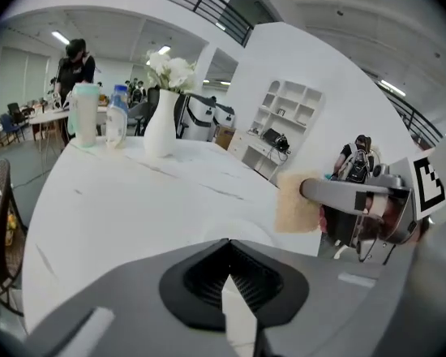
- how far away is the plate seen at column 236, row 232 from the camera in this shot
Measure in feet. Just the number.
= 0.8
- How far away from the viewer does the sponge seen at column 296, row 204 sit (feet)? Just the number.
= 0.5
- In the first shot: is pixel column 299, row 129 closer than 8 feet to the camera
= Yes.
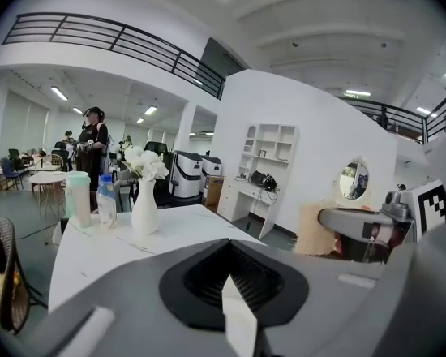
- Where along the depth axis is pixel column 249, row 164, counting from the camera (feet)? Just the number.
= 8.0
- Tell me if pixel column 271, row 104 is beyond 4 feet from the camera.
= Yes.
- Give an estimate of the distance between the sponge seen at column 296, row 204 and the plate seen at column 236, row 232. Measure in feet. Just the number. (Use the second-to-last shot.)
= 0.4
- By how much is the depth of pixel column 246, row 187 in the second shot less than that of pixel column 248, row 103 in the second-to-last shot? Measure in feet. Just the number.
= 1.4
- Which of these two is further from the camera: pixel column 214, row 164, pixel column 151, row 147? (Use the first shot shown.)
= pixel column 214, row 164
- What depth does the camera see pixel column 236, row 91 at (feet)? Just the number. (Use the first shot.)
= 8.6
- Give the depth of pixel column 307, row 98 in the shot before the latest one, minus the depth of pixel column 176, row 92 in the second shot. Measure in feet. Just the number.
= -2.6
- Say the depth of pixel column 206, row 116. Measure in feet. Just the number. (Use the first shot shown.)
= 6.7
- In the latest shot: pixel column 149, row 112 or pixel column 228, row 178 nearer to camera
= pixel column 228, row 178
